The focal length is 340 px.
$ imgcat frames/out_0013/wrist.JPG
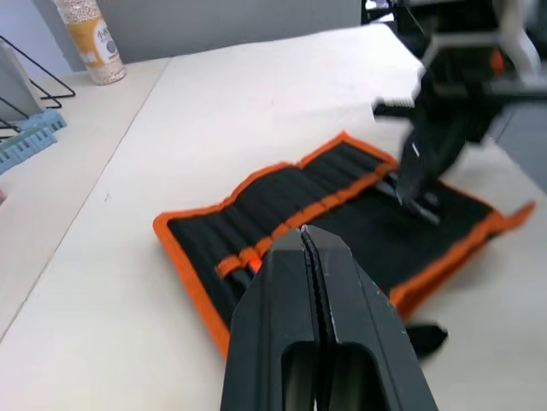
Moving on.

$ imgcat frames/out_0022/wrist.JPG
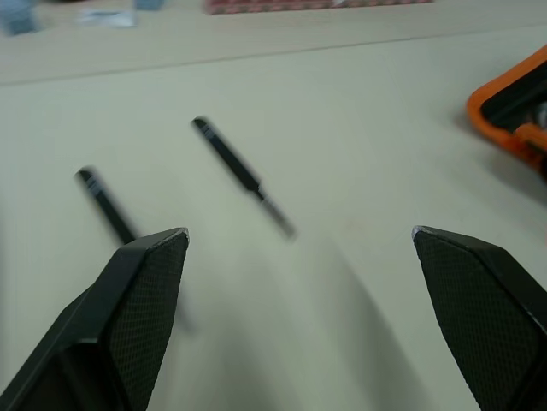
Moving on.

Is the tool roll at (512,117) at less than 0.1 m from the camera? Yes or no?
no
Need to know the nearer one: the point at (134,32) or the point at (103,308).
the point at (103,308)
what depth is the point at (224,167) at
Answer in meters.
0.177 m
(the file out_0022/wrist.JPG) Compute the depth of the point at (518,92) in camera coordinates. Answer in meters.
0.213 m
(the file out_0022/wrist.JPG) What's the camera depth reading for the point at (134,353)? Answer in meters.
0.065 m
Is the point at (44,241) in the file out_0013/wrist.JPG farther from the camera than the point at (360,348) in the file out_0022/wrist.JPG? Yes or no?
yes
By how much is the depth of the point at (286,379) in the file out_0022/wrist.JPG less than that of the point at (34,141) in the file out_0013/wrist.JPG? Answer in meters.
0.288 m
